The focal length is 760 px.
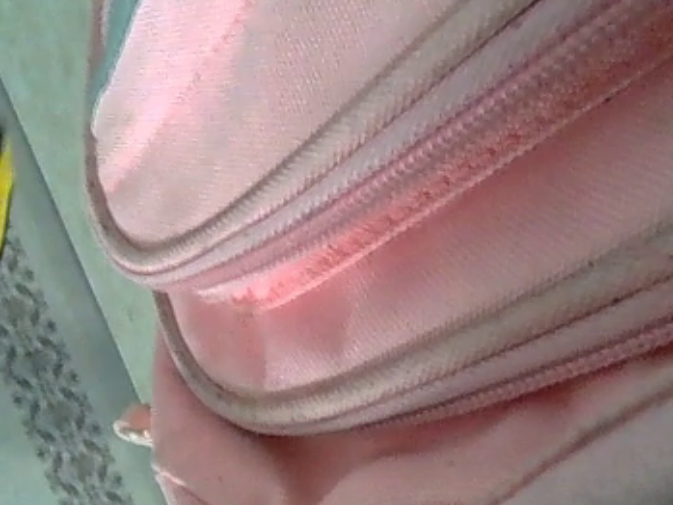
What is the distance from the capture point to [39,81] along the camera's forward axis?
0.708 metres

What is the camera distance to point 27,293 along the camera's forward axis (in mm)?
802

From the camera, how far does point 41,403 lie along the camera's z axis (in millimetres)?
781

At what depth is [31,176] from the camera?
829mm

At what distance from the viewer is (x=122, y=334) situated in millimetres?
757

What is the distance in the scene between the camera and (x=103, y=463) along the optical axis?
79.6cm
